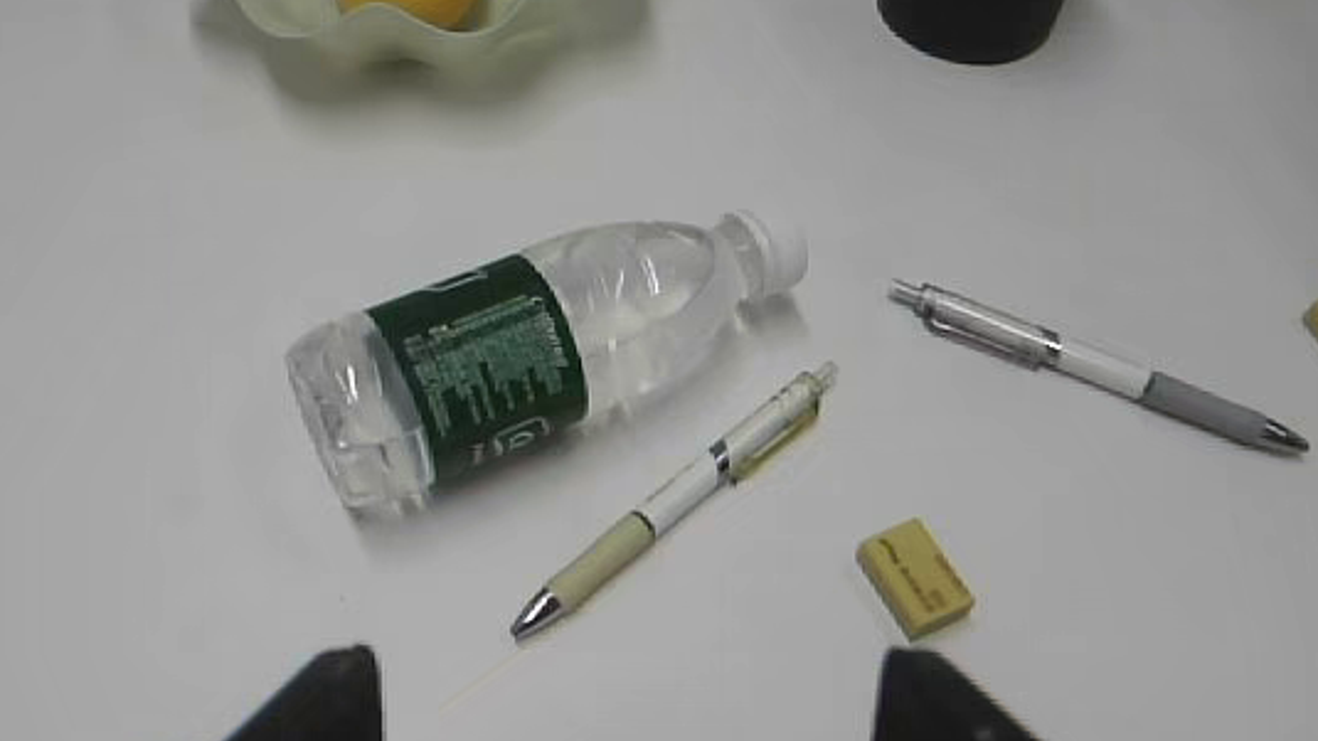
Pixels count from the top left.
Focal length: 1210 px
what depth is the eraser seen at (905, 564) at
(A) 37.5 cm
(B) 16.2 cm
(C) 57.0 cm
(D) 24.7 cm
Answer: (A) 37.5 cm
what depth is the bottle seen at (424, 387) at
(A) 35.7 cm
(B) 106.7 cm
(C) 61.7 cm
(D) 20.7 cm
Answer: (A) 35.7 cm
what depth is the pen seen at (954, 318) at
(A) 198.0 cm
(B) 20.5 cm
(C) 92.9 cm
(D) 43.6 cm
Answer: (D) 43.6 cm
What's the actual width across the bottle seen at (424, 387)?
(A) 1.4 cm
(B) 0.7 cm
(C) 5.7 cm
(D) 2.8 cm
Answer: (C) 5.7 cm
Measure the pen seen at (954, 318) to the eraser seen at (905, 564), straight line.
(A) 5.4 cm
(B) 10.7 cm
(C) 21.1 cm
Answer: (B) 10.7 cm
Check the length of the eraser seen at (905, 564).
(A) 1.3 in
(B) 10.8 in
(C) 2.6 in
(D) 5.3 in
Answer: (A) 1.3 in
